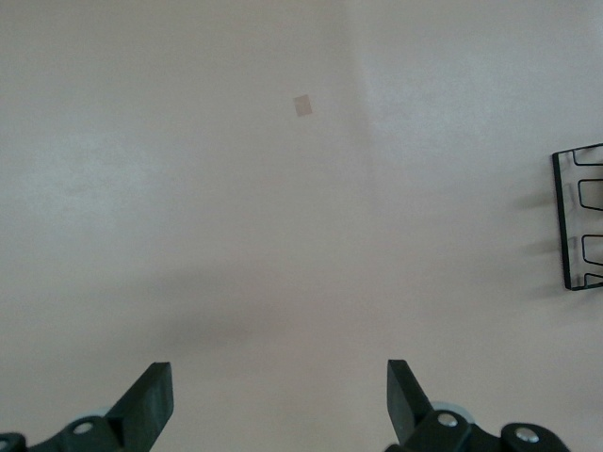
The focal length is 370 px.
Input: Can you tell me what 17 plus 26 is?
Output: 43
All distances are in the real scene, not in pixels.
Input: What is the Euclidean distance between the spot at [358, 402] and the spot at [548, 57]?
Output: I get 62.9 cm.
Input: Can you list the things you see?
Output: Two dark gripper fingers, a black wire rack, a small beige square, a pale surface
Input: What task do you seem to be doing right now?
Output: No clear task can be made out, as my gripper is open and holding nothing.
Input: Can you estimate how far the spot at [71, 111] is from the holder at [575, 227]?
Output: ~82.1 cm
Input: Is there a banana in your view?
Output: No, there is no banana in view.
